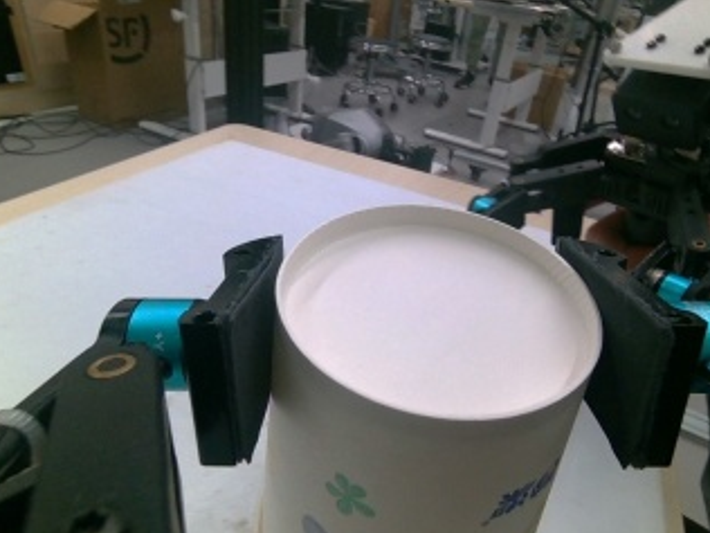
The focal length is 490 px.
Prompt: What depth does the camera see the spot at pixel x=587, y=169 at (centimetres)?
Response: about 25.1 centimetres

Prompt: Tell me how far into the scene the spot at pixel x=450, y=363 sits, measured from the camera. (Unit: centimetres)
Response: about 8.1 centimetres

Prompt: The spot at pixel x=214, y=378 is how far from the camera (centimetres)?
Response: about 7.6 centimetres

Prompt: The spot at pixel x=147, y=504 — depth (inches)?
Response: about 1.9 inches

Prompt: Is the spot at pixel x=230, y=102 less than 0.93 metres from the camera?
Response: no

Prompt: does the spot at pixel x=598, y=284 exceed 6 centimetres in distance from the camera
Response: yes

